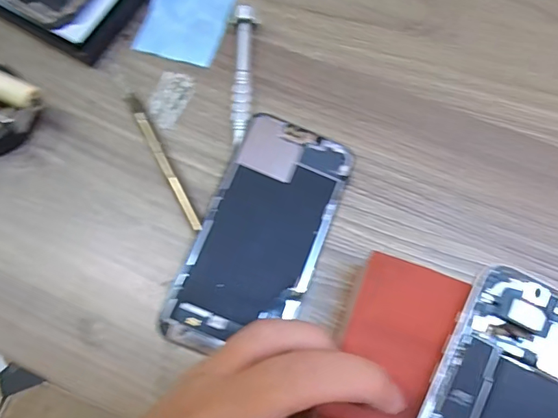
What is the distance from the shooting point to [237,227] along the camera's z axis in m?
0.267

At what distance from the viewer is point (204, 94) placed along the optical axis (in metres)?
0.299

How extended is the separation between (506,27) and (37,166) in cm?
31.8

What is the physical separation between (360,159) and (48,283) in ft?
0.648

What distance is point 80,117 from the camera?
0.290m

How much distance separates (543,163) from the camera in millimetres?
282

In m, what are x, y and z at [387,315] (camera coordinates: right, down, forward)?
(0.052, 0.051, 0.222)

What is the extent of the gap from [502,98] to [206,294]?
222 millimetres

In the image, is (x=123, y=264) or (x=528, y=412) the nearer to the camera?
(x=528, y=412)

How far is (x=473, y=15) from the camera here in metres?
0.315

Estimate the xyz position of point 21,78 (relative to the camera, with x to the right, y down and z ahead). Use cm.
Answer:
(-16.6, -8.4, 29.9)

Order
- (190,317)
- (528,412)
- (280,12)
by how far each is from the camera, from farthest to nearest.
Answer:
(280,12), (190,317), (528,412)

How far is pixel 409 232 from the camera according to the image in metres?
0.272

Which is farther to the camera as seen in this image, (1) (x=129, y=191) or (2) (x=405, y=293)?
(1) (x=129, y=191)

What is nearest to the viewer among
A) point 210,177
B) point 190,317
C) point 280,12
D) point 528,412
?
point 528,412

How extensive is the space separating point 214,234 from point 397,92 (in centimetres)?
14.9

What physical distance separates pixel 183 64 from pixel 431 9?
172 millimetres

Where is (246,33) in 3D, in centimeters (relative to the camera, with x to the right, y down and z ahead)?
(-2.1, -11.4, 30.1)

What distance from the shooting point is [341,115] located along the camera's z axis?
295 mm

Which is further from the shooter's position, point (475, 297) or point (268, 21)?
point (268, 21)

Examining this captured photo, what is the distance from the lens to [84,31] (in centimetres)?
29.1

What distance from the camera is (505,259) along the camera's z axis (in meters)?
0.263

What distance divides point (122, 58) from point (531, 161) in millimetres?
268
